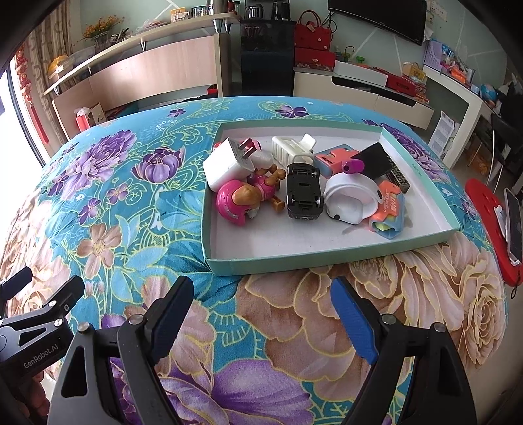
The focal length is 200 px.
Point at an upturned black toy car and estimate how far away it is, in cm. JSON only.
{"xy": [304, 191], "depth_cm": 18.7}
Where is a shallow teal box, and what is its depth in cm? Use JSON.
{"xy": [271, 262], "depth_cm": 15.1}
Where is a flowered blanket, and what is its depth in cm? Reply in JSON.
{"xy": [131, 203], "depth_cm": 22.0}
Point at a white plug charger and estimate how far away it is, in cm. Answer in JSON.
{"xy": [226, 163], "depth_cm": 18.1}
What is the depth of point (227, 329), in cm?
14.0
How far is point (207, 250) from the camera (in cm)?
15.9
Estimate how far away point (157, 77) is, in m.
1.04
